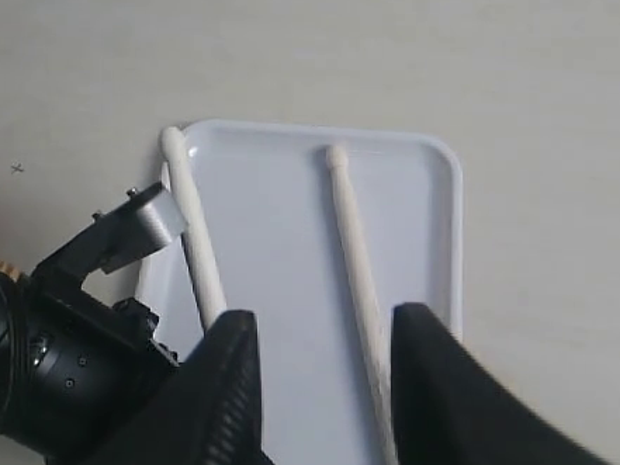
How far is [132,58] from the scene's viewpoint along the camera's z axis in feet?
1.666

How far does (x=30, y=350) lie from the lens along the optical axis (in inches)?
10.48

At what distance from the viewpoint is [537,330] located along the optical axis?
42.4 cm

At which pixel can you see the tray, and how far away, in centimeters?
(273, 210), 45.9 centimeters

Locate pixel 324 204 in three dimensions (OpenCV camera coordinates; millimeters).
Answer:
(9, -19, 459)

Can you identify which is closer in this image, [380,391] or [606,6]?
[380,391]

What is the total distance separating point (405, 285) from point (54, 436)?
0.758 ft

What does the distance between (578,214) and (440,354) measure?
1.259ft

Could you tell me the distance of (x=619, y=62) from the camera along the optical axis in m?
0.487

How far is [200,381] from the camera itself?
9.3cm

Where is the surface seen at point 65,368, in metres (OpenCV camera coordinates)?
(-0.092, 0.051, 0.270)

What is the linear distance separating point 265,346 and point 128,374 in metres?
0.155

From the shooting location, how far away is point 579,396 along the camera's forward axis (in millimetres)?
409

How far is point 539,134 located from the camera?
47.0cm

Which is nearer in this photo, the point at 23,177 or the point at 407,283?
the point at 407,283

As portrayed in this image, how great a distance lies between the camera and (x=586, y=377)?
0.413m

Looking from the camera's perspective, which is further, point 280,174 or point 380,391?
point 280,174

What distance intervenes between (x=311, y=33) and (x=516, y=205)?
19.6cm
